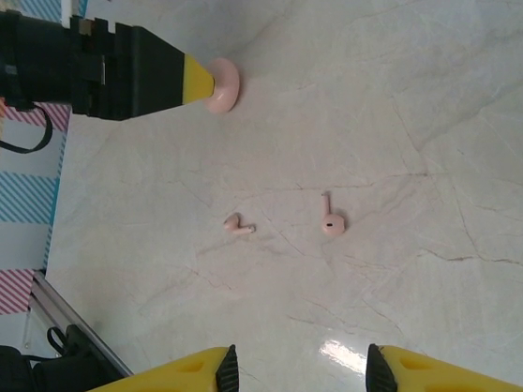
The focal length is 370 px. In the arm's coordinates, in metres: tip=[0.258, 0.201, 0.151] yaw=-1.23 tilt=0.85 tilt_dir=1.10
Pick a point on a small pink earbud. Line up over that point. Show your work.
Small pink earbud: pixel (332, 224)
Going straight down, the gripper lands at: (459, 311)
Offset right in the picture ≈ -0.078 m
Offset up in the picture ≈ 0.055 m
Picture right, in the arm's axes = (cos(yaw), sin(yaw)) = (cos(-1.23), sin(-1.23)) = (0.334, -0.942)
Picture up, in the arm's axes = (-sin(yaw), cos(yaw)) = (0.942, 0.334)
Move = offset right · picture right + offset up · picture up = -0.078 · (0.334, -0.942) + 0.055 · (0.942, 0.334) = (0.026, 0.092) m
New position = tip + move = (0.258, 0.201) + (0.026, 0.092) = (0.284, 0.293) m
Distance to move = √(0.026² + 0.092²) = 0.096 m
Already lined up (within 0.02 m)? 0.096 ≥ 0.02, so no
